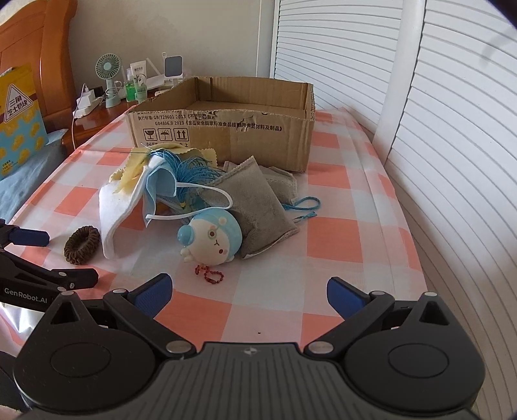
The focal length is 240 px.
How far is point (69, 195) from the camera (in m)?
0.268
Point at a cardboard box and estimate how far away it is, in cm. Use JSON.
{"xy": [243, 117], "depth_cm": 25.3}
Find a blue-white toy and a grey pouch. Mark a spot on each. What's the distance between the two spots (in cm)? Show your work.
Blue-white toy: pixel (212, 236), depth ≈ 17.6 cm
Grey pouch: pixel (264, 223), depth ≈ 20.6 cm
Gap in the image plane ≈ 4.1 cm
Depth gap = 20.6 − 17.6 = 3.0 cm
Distance = √(gap in the image plane² + depth gap²) = √(4.1² + 3.0²) = 5.1 cm
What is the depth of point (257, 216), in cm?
20.3
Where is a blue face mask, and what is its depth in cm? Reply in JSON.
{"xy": [160, 183], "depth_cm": 18.9}
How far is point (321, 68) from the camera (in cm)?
56.8
